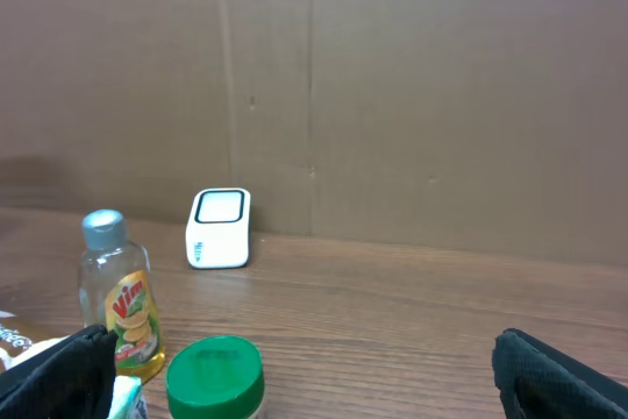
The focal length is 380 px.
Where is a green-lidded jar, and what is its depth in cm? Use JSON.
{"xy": [215, 370], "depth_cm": 25.8}
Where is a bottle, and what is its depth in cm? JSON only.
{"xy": [116, 302], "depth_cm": 31.6}
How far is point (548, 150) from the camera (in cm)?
53.0
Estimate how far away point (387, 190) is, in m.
0.610
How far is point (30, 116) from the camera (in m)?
0.759
